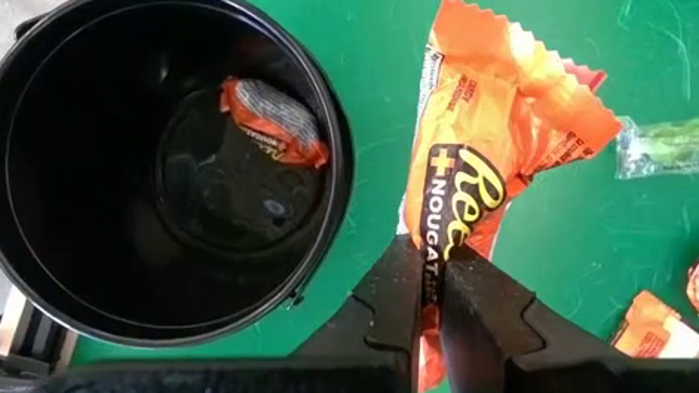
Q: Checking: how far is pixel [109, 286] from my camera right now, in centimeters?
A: 22.9 cm.
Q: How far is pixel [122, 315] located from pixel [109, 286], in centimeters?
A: 2.5 cm.
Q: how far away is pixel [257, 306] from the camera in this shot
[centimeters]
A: 19.3 cm.
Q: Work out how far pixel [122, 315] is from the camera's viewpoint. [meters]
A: 0.211 m.
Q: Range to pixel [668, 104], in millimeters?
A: 285 mm.
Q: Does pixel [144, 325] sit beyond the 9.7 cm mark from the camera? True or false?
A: True.
